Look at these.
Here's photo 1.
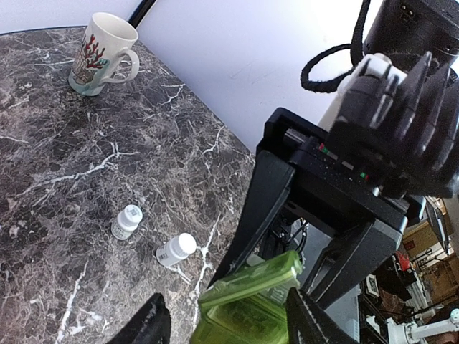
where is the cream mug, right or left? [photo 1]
left
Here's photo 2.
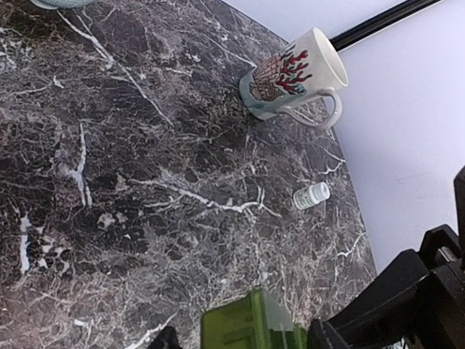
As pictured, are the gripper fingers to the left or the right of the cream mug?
left
